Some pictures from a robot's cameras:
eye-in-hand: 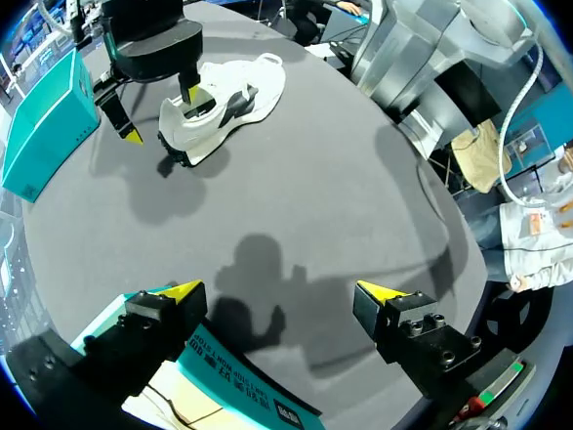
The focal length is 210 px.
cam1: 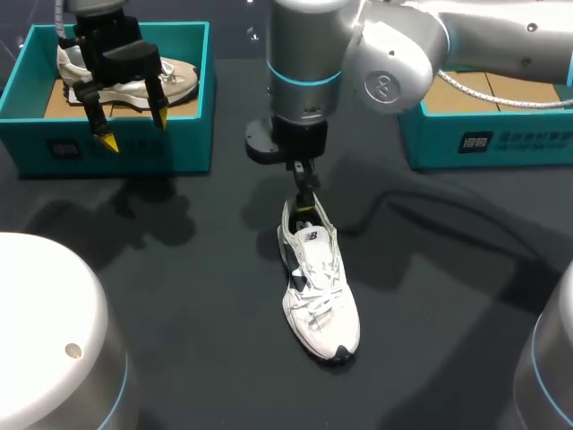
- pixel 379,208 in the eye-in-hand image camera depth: 0.378 m
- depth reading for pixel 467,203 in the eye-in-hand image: 1.487 m
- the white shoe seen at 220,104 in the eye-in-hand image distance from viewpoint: 0.268 m
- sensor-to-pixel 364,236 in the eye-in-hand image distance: 0.357 m
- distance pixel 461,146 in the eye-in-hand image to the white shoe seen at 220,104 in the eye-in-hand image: 1.695 m
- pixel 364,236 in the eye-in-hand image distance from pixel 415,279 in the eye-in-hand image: 0.159 m
